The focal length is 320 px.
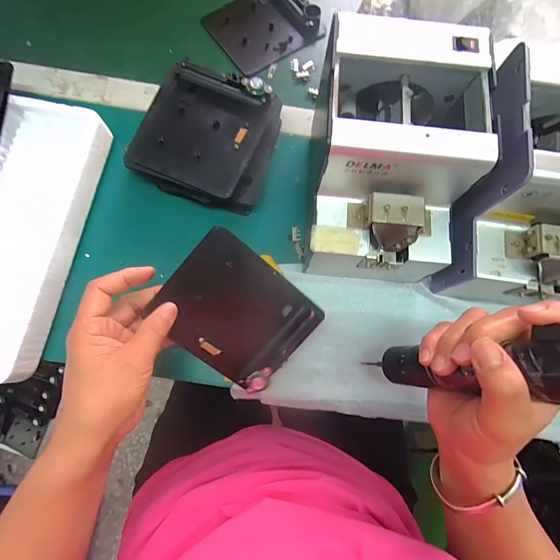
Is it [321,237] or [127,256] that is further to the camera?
[127,256]

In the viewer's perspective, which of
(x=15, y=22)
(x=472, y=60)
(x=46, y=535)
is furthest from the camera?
(x=15, y=22)

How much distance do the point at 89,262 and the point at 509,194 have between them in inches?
15.72

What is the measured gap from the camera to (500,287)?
0.305m

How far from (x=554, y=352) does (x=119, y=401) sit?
28.3 centimetres

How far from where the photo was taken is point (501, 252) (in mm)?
282

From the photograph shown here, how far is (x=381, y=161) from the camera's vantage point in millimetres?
241

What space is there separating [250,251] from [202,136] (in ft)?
0.472

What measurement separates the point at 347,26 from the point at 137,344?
0.294m

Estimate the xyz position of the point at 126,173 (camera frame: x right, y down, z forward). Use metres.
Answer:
(-0.173, -0.120, 0.369)

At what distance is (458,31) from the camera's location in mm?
255

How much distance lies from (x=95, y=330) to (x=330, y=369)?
0.218m

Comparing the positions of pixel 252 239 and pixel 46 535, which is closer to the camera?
pixel 46 535

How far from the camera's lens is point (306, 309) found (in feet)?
0.968

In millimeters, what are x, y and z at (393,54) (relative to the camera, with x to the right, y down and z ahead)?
(89, -176, 255)

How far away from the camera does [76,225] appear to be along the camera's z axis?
13.31 inches

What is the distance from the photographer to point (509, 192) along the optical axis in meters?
0.249

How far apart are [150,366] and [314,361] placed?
15.9cm

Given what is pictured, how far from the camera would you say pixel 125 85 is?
40.3cm

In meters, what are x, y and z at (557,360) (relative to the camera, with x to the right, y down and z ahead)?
(0.154, 0.045, 0.178)

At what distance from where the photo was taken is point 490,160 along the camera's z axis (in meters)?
0.232

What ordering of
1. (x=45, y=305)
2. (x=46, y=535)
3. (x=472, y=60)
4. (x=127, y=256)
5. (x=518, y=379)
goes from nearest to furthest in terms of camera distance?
1. (x=518, y=379)
2. (x=46, y=535)
3. (x=472, y=60)
4. (x=45, y=305)
5. (x=127, y=256)

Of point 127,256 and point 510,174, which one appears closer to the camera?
point 510,174
